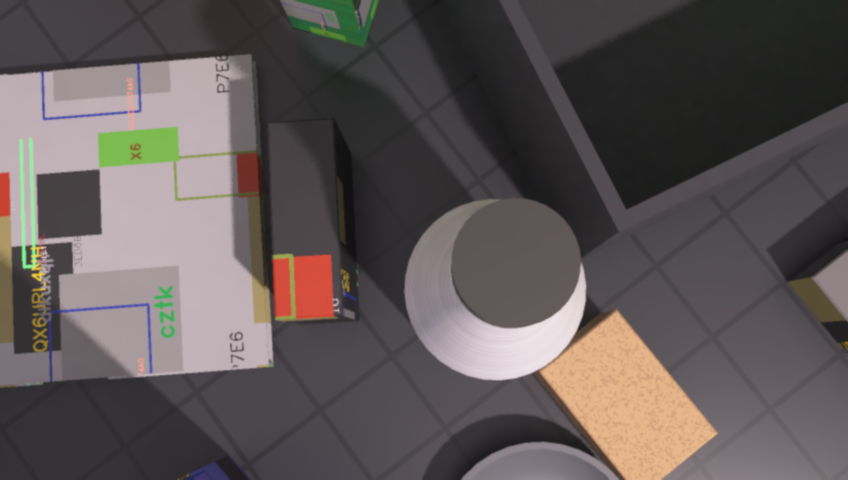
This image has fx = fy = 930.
lens-to-bottle @ (x=499, y=284) distance	214 millimetres.
Euclidean distance the box @ (x=312, y=223) to the bottle @ (x=499, y=284)	177 millimetres.
farther item, the box @ (x=312, y=223) vs the spot at pixel (x=796, y=120)	The spot at pixel (x=796, y=120).
camera depth of the spot at pixel (x=823, y=78)	450 millimetres.
